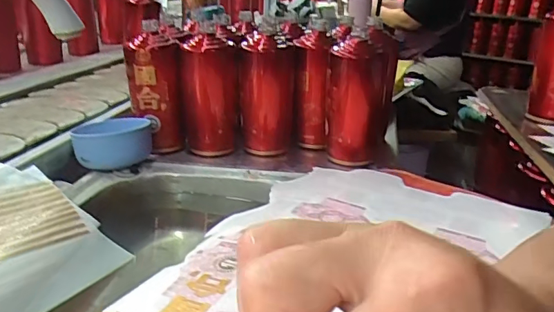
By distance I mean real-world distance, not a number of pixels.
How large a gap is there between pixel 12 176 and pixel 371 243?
50.3 cm

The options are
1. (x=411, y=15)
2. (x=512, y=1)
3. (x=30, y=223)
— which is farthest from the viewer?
(x=512, y=1)

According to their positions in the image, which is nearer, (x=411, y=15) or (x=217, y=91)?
(x=217, y=91)

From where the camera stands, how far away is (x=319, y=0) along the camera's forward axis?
2664 millimetres

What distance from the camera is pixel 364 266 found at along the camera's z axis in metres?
0.145

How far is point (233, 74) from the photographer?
69.7 centimetres

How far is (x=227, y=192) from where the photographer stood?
687mm

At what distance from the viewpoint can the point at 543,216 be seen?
0.569 metres

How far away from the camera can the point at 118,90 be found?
2.888 ft

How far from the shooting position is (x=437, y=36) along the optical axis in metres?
2.196

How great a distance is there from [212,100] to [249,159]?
0.339 ft

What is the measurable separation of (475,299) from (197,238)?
542 millimetres

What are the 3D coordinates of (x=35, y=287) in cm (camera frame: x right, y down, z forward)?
(-22.9, 12.5, 46.7)

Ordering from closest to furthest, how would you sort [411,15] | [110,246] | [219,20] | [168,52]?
[110,246], [168,52], [219,20], [411,15]

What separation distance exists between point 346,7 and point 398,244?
2.240m

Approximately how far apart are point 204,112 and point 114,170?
164mm

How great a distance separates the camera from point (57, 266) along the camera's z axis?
0.501 meters

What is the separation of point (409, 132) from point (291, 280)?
6.069ft

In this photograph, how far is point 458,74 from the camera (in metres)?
2.356

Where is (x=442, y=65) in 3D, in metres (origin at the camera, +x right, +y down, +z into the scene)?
(0.754, -0.414, 2.243)

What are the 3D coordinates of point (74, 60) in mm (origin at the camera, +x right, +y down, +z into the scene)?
(-447, -212, 1090)

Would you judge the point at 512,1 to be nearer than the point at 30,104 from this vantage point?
No

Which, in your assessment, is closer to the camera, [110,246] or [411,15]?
[110,246]
